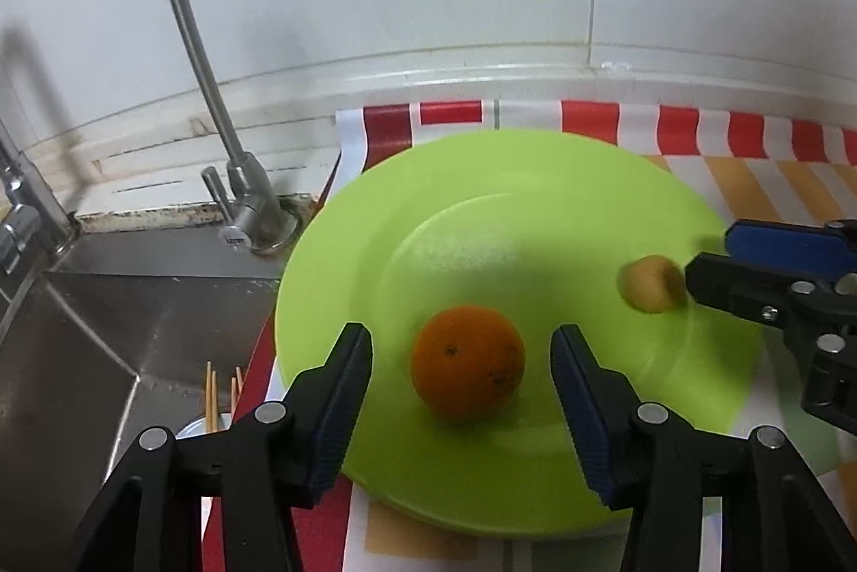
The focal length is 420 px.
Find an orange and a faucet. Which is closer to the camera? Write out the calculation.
Orange: pixel (468, 362), depth ≈ 13.2 cm
Faucet: pixel (193, 36), depth ≈ 16.1 cm
Compare the depths: 13.2 < 16.1
Answer: orange
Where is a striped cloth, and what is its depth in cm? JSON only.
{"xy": [767, 152], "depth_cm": 26.4}
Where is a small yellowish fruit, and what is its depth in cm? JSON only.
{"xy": [649, 282], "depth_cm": 16.6}
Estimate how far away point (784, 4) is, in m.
0.22
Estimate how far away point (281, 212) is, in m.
0.25
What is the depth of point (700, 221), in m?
0.19
